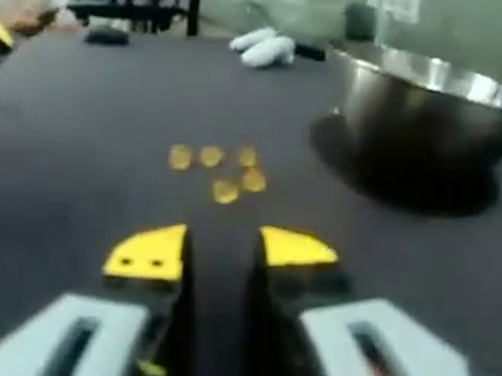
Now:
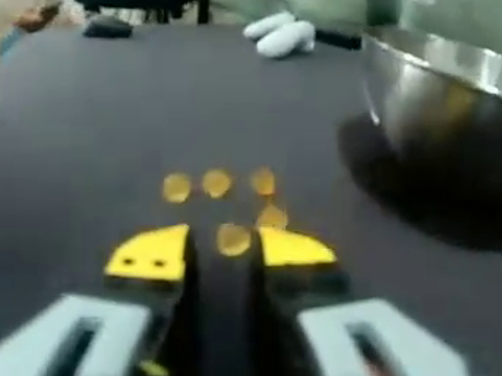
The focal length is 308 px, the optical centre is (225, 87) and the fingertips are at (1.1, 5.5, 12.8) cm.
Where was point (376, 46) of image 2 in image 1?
[338, 56]
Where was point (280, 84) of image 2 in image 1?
[262, 91]
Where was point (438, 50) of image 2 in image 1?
[393, 59]
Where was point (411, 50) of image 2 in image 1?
[374, 60]
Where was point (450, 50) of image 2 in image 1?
[403, 59]
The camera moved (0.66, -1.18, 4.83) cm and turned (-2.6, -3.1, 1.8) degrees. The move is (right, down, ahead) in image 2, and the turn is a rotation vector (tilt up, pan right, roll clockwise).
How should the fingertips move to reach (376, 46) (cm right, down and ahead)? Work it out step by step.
In image 1: (338, 56)
Lens distortion: too large to triangulate
Depth by eye ~ 15.4 cm
Right of the camera ~ 8.3 cm
Down from the camera ~ -2.3 cm
Offset = (right, down, depth) - fingertips = (8.3, -2.3, 15.4) - (1.1, 5.5, 12.8) = (7.2, -7.8, 2.6) cm
Between the fingers? no
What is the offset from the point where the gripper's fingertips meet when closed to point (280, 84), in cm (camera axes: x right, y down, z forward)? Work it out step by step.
In image 1: (262, 91)
Lens distortion: small
Without the rotation = (262, 91) rotated by (2.6, 3.1, -1.8) degrees = (279, 76)
Disparity in y = 76 - 84 = -8 px, too small to triangulate
Depth by eye ~ 35.6 cm
Right of the camera = (x - centre x) * depth / focal length = (280 - 225) * 35.6 / 308 = 6.4 cm
Down from the camera = (y - centre y) * depth / focal length = (84 - 87) * 35.6 / 308 = -0.3 cm
Offset = (right, down, depth) - fingertips = (6.4, -0.3, 35.6) - (1.1, 5.5, 12.8) = (5.3, -5.8, 22.8) cm
Between the fingers? no
